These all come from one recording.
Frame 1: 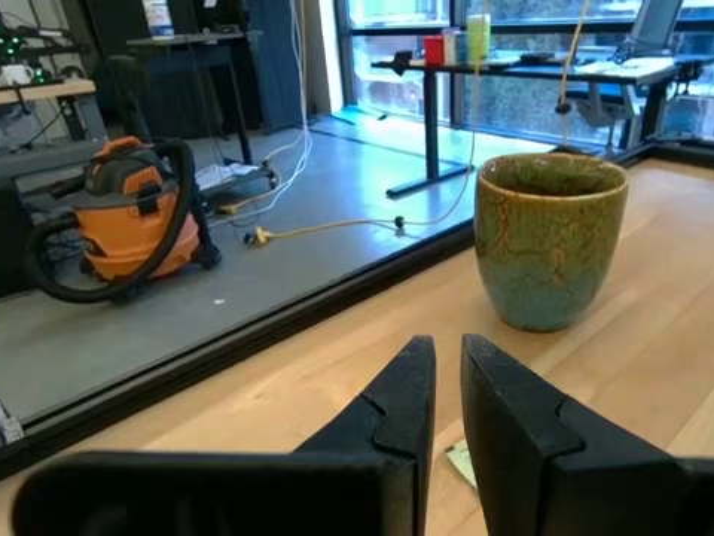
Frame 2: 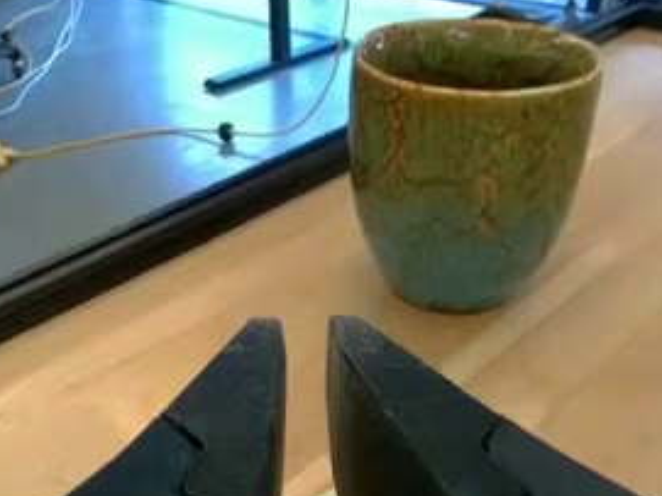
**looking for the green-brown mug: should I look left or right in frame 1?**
right

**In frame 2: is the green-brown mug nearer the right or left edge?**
right

